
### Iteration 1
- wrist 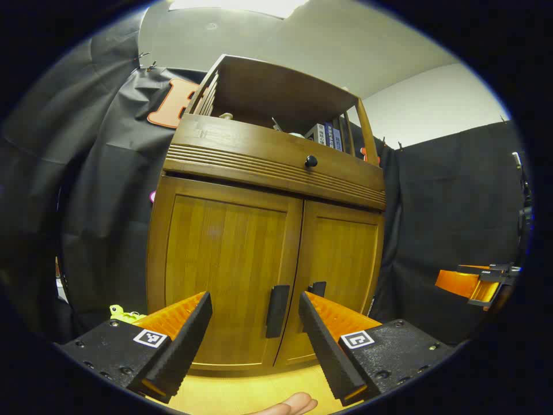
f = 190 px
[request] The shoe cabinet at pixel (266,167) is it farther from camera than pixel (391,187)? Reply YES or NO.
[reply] NO
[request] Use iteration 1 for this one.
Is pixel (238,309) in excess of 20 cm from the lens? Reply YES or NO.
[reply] YES
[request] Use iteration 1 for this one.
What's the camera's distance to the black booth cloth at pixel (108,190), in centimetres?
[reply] 44.7

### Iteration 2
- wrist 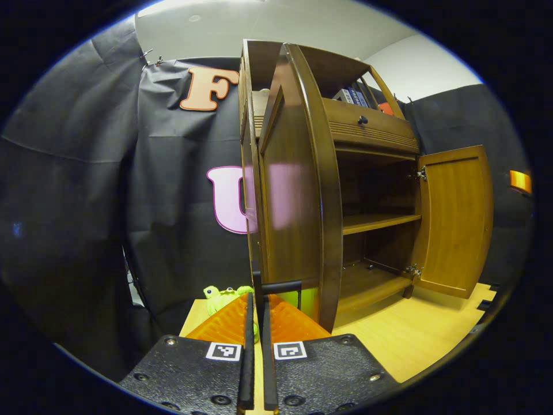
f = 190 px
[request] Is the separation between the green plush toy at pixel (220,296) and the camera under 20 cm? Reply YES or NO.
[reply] NO
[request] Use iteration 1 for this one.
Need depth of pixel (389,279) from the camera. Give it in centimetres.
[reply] 105.8
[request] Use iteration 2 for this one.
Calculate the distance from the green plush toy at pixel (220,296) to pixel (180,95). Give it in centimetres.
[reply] 91.4
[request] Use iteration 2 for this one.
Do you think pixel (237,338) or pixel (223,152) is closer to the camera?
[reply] pixel (237,338)
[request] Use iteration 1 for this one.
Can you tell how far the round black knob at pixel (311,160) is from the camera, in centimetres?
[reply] 36.8
